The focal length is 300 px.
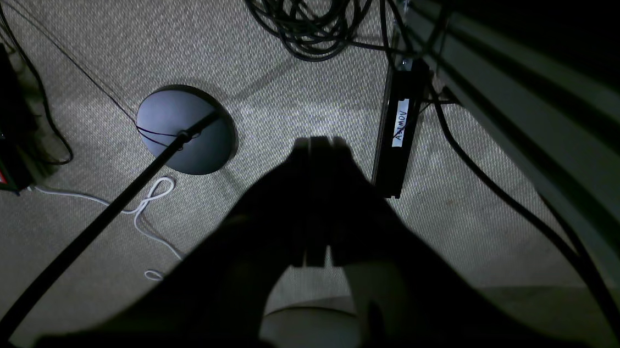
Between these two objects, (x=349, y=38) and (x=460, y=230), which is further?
(x=460, y=230)

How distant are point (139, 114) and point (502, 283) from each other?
1203mm

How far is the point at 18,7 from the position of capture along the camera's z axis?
2.008 feet

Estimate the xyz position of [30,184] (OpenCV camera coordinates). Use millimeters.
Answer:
(-766, 28, 836)

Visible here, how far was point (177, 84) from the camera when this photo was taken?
2.226 ft

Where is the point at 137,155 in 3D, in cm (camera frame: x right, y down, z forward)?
(-45.7, -4.9, 80.9)

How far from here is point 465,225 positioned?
2.784 ft

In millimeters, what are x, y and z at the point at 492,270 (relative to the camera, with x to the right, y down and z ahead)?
(599, 319, 953)

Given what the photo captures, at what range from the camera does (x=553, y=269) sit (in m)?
0.928

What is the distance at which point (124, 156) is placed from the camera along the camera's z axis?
816 mm

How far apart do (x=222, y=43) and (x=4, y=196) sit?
2.999 feet

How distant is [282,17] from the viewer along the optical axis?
0.574 m

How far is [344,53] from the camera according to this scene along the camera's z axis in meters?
0.603

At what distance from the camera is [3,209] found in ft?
3.257

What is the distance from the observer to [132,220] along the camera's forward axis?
96.0 cm

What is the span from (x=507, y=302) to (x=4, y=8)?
159.3 cm

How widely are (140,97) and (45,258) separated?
2.896ft

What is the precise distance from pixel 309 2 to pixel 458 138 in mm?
441

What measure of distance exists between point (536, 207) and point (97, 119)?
1.166 m

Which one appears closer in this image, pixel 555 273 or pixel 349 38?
pixel 349 38

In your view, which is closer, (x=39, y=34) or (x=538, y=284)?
(x=39, y=34)
